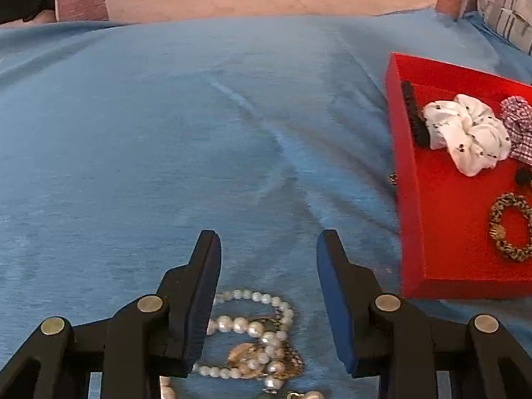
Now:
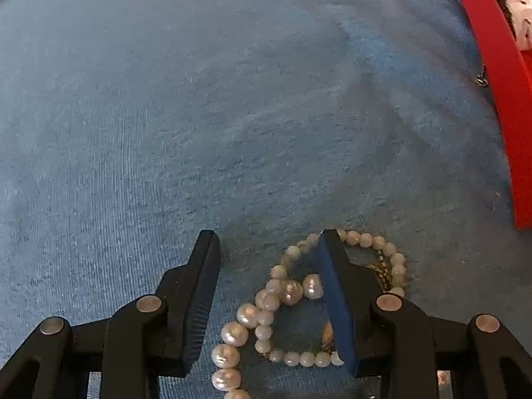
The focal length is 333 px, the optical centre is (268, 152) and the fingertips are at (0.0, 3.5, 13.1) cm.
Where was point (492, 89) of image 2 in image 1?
[397, 187]
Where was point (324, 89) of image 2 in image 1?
[252, 191]
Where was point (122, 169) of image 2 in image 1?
[102, 236]
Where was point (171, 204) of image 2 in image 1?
[135, 264]
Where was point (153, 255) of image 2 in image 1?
[121, 297]
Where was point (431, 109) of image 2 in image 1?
[337, 206]
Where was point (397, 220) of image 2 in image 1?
[292, 287]
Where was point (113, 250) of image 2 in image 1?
[94, 290]
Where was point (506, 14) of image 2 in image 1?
[416, 121]
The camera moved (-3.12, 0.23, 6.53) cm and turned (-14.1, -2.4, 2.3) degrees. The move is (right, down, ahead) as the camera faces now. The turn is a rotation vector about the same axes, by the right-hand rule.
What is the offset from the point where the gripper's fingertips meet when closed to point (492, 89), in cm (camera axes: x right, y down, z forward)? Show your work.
In image 1: (397, 187)
Lens distortion: too large to triangulate
Depth by eye ≈ 17.3 cm
Right of the camera ≈ 14.1 cm
Down from the camera ≈ -4.0 cm
Offset = (right, down, depth) - fingertips = (14.1, -4.0, 17.3) - (0.0, 3.5, 13.1) = (14.1, -7.5, 4.2) cm
Between the fingers? no
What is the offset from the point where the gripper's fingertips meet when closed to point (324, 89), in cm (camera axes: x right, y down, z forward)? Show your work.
In image 1: (252, 191)
Lens distortion: small
Without the rotation = (252, 191) rotated by (14.1, 2.4, -2.3) degrees = (266, 109)
Disparity in x = 266 - 324 = -58 px
Pixels from centre = 266 - 268 = -2 px
Depth = (focal length * move right - pixels from centre * move ahead) / disparity = (333 * (-3.12) - (-2) * 6.53) / (-58) = (-1038.96 - (-13.06)) / (-58) = -1025.9 / (-58) = 17.7 cm
Right of the camera = (x - centre x) * depth / focal length = (324 - 268) * 17.7 / 333 = 3.0 cm
Down from the camera = (y - centre y) * depth / focal length = (89 - 152) * 17.7 / 333 = -3.3 cm
Offset = (right, down, depth) - fingertips = (3.0, -3.3, 17.7) - (0.0, 3.5, 13.1) = (3.0, -6.8, 4.6) cm
Between the fingers? no
